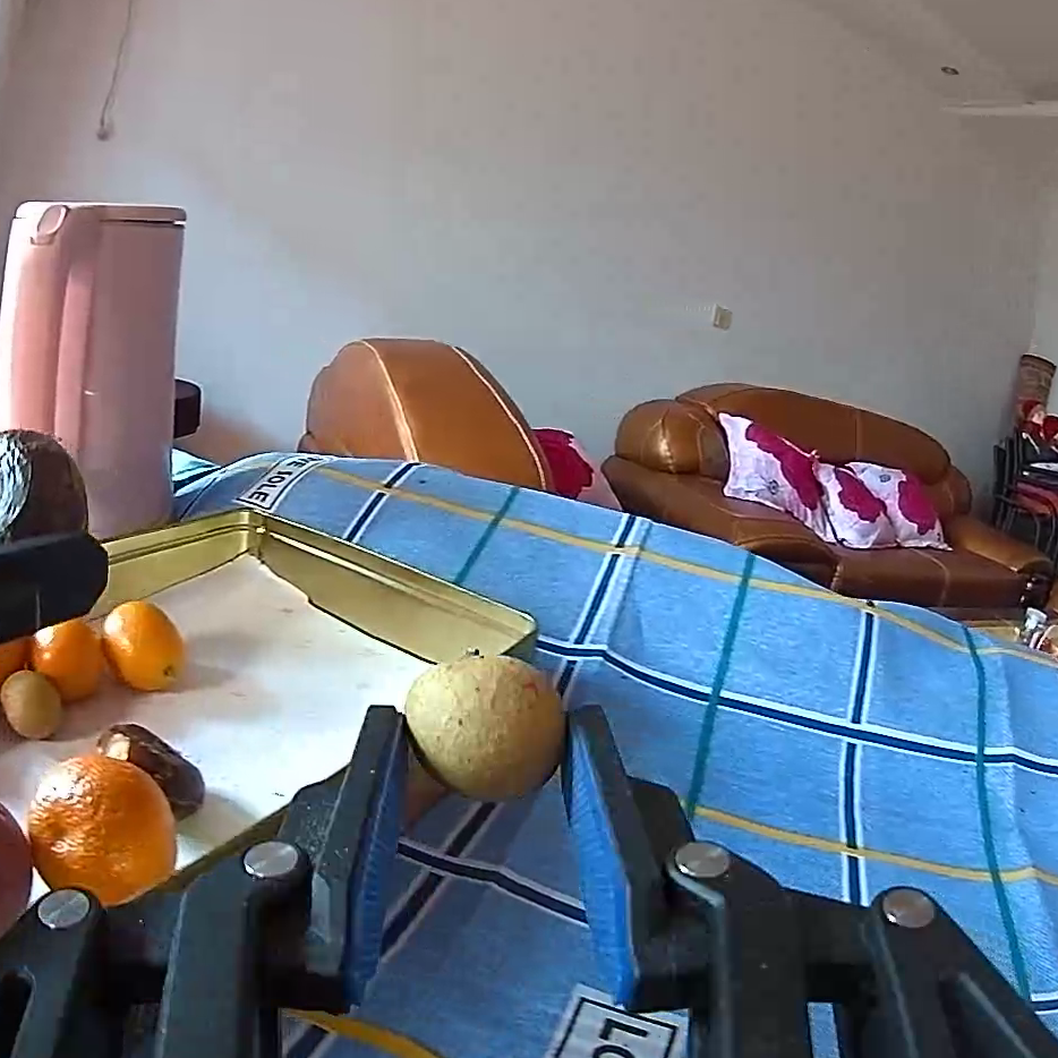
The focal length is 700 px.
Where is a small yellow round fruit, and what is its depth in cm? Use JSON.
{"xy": [485, 725], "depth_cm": 10.9}
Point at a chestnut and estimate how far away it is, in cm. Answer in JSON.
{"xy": [13, 474], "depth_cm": 12.5}
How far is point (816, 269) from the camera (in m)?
2.764
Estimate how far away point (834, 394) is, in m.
2.987
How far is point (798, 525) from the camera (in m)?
2.147
